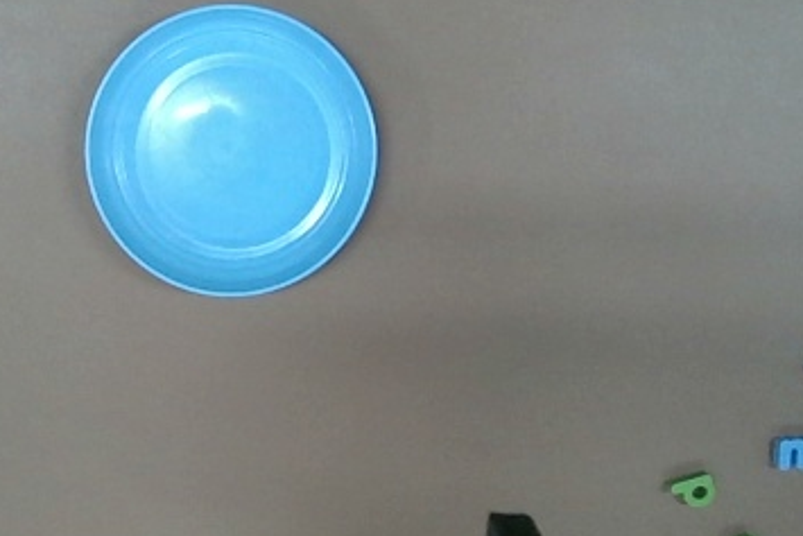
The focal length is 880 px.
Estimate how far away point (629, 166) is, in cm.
63.5
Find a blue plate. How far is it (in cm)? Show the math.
Location: (234, 152)
Edge pixels: (84, 151), (378, 151)
Size in the image = 378 - 84 = 294 px
Physical size ≈ 20.1 cm
Depth = focal length × physical size / size in the image = 880 × 20.1 / 294 = 60.2 cm
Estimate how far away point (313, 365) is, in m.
0.647
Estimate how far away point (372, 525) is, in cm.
66.5
